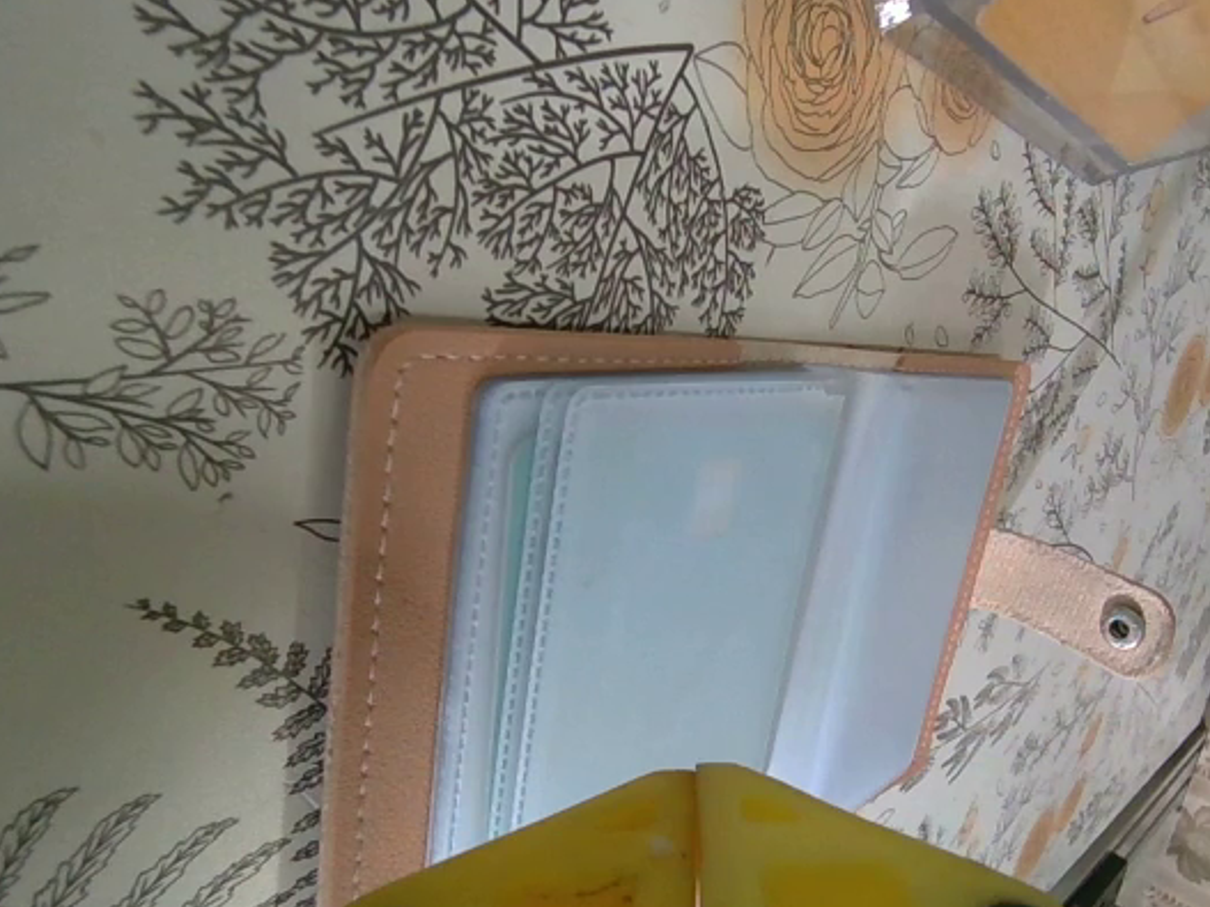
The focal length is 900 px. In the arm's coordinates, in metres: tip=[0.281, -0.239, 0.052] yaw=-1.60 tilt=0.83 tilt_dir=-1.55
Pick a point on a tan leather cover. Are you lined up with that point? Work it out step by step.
Tan leather cover: at (421, 380)
Where the gripper would land if lowered straight down: (534, 704)
Offset right in the image ≈ -0.008 m
Offset up in the image ≈ 0.043 m
Image right, in the arm's axes = (cos(yaw), sin(yaw)) = (cos(-1.60), sin(-1.60)) = (-0.029, -1.000)
Image up, in the arm's axes = (-sin(yaw), cos(yaw)) = (1.000, -0.029)
Move = offset right · image right + offset up · image up = -0.008 · (-0.029, -1.000) + 0.043 · (1.000, -0.029) = (0.043, 0.007) m
Target = tip + move = (0.281, -0.239) + (0.043, 0.007) = (0.324, -0.232) m
Distance to move = √(0.043² + 0.007²) = 0.044 m
Lined up (within 0.02 m)? 0.044 ≥ 0.02, so no
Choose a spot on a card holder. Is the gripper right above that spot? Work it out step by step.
Card holder: at (634, 552)
Where the gripper would land if lowered straight down: (534, 704)
Offset right in the image ≈ 0.017 m
Offset up in the image ≈ 0.015 m
Image right, in the arm's axes = (cos(yaw), sin(yaw)) = (cos(-1.60), sin(-1.60)) = (-0.029, -1.000)
Image up, in the arm's axes = (-sin(yaw), cos(yaw)) = (1.000, -0.029)
Move = offset right · image right + offset up · image up = 0.017 · (-0.029, -1.000) + 0.015 · (1.000, -0.029) = (0.015, -0.017) m
Target = tip + move = (0.281, -0.239) + (0.015, -0.017) = (0.296, -0.256) m
Distance to move = √(0.015² + (-0.017)²) = 0.023 m
Lined up (within 0.02 m)? 0.023 ≥ 0.02, so no
